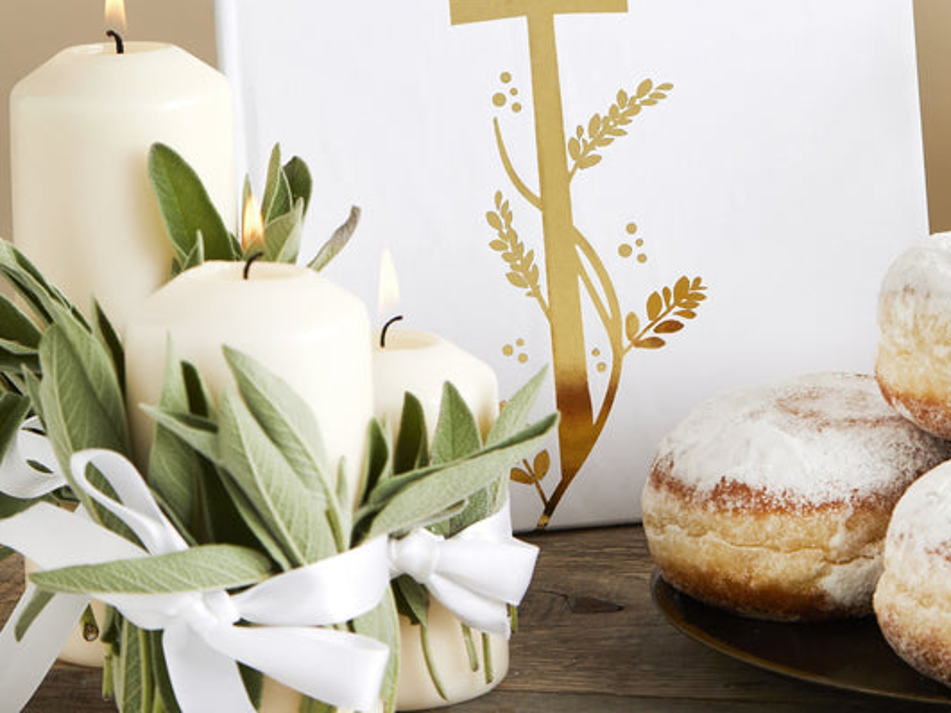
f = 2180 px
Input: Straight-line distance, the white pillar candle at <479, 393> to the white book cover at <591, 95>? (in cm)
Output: 20 centimetres
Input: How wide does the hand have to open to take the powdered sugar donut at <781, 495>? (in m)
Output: 0.09 metres
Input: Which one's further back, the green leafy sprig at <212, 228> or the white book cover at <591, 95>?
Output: the white book cover
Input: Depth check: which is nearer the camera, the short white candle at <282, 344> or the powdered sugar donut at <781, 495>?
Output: the short white candle
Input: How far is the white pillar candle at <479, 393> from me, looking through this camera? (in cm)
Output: 65 centimetres
